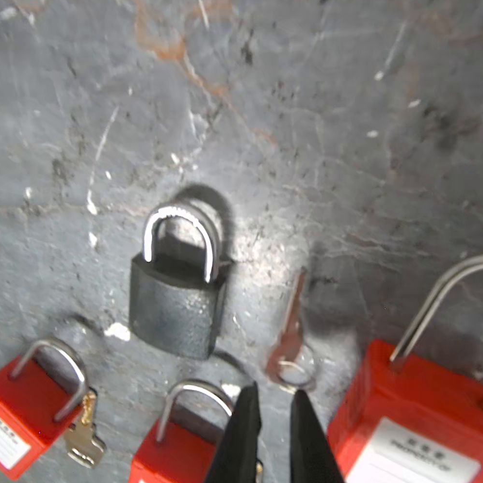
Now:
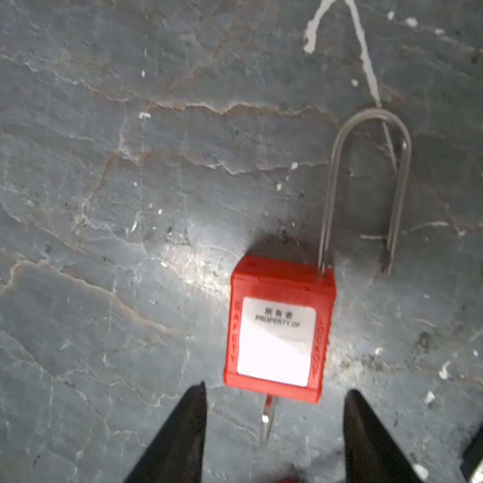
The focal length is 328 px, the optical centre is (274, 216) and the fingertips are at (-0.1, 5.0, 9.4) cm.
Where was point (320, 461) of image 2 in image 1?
[41, 331]
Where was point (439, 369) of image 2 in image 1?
[86, 203]
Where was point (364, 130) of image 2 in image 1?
out of view
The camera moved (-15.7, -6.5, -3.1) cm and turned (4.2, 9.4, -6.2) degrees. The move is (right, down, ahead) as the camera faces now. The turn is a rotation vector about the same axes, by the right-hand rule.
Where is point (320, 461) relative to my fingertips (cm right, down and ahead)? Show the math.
Same point in image 1: (41, 331)
Lens distortion: small
With the camera's turn undone = (41, 331) rotated by (-4.2, -9.4, 6.2) degrees = (-76, 345)
Disparity in x = -76 - 320 = -396 px
Pixels from centre = -76 - 274 = -350 px
Depth = (focal length * move right - pixels from centre * move ahead) / disparity = (328 * (-15.7) - (-350) * (-3.1)) / (-396) = (-5149.6 - 1085) / (-396) = -6234.6 / (-396) = 15.7 cm
Right of the camera: about 2.2 cm
Down from the camera: about 11.0 cm
From the fingertips = (right, down, depth) - fingertips = (2.2, 11.0, 15.7) - (-0.1, 5.0, 9.4) = (2.3, 6.0, 6.3) cm
If I closed now, would that point be between the fingertips? no
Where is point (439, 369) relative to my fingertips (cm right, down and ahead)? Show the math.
Same point in image 1: (86, 203)
Lens distortion: small
With the camera's turn undone = (86, 203) rotated by (-4.2, -9.4, 6.2) degrees = (9, 201)
Disparity in x = 9 - 439 = -430 px
Pixels from centre = 9 - 274 = -265 px
Depth = (focal length * move right - pixels from centre * move ahead) / disparity = (328 * (-15.7) - (-265) * (-3.1)) / (-430) = (-5149.6 - 821.5) / (-430) = -5971.1 / (-430) = 13.9 cm
Right of the camera: about 7.0 cm
Down from the camera: about 6.1 cm
From the fingertips = (right, down, depth) - fingertips = (7.0, 6.1, 13.9) - (-0.1, 5.0, 9.4) = (7.1, 1.1, 4.5) cm
If I closed now, would that point be between the fingertips? no
